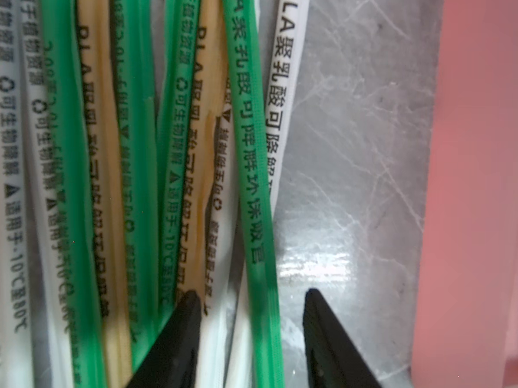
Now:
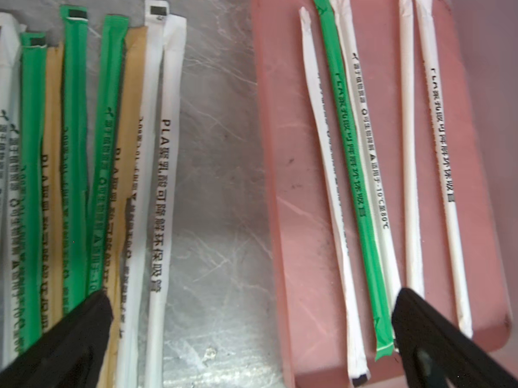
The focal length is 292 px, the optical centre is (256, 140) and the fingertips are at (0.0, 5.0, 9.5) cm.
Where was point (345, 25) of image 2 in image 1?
out of view
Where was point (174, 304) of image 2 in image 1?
[278, 276]
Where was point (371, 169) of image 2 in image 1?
out of view
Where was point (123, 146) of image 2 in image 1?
[210, 23]
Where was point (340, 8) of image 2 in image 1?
out of view
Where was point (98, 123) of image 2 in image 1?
out of view
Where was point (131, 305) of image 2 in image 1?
[219, 273]
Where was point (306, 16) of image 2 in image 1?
out of view
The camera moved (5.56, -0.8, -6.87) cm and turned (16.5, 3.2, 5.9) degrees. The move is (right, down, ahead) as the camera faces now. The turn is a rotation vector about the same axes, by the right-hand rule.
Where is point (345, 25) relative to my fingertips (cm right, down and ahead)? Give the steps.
Same point in image 1: out of view, so can't triangulate
Estimated depth: about 20.5 cm
Right of the camera: about 6.3 cm
Down from the camera: about -7.6 cm
Offset = (right, down, depth) - fingertips = (6.3, -7.6, 20.5) - (0.0, 5.0, 9.5) = (6.3, -12.6, 11.0) cm
If I closed now, would that point be between the fingertips? no
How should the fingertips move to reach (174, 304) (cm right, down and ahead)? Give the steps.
Same point in image 1: (278, 276)
Lens distortion: small
Corrected for the turn = (278, 276) rotated by (-16.5, -3.2, -5.9) degrees = (286, 394)
Shift in x = 286 - 174 = 112 px
Pixels from centre = 286 - 256 = 30 px
Depth = (focal length * move right - pixels from centre * move ahead) / shift = (292 * 5.56 - 30 * (-6.87)) / 112 = (1623.52 - (-206.1)) / 112 = 1829.62 / 112 = 16.3 cm
Right of the camera: about -4.6 cm
Down from the camera: about 8.6 cm
Offset = (right, down, depth) - fingertips = (-4.6, 8.6, 16.3) - (0.0, 5.0, 9.5) = (-4.6, 3.6, 6.8) cm
If I closed now, would that point be between the fingertips? no
